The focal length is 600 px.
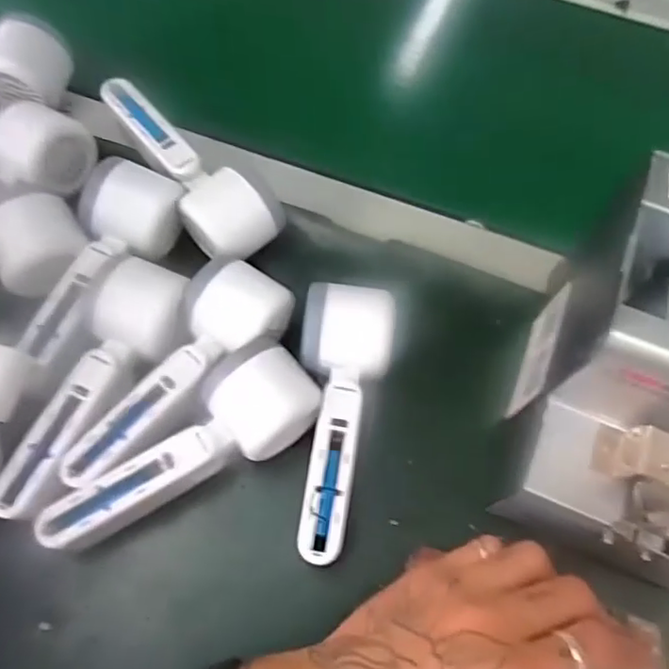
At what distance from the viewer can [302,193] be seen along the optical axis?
1.479 feet

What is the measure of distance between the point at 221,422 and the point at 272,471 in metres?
0.052

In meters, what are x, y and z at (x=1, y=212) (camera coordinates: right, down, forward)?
(-0.211, -0.077, 0.378)

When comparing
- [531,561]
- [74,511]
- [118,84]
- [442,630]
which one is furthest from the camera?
[118,84]

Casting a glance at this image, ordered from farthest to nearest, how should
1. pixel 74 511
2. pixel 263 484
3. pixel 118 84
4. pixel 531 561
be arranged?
pixel 118 84 → pixel 263 484 → pixel 74 511 → pixel 531 561

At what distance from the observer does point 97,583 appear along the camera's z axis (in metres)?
0.347

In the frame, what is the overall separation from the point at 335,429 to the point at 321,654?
0.376 ft

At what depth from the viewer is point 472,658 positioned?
10.04 inches

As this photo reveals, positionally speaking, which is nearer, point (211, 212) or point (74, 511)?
point (74, 511)

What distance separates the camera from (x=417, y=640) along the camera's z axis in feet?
0.873

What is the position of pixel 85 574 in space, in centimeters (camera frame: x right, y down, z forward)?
(-14.3, 13.7, 34.7)

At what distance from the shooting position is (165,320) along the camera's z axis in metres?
0.373

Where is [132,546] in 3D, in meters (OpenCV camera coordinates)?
(-0.119, 0.124, 0.356)

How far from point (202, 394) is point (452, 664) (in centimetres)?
19.3

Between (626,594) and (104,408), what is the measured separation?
332 millimetres

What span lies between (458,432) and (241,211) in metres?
0.210

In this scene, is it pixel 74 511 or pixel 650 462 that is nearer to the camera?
pixel 650 462

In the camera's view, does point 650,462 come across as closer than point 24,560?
Yes

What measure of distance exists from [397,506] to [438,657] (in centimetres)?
13.8

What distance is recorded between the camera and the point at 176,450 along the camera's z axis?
33.8cm

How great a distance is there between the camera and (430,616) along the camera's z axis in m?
0.274

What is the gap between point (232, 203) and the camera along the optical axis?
0.393m

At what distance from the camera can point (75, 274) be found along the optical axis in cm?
38.0
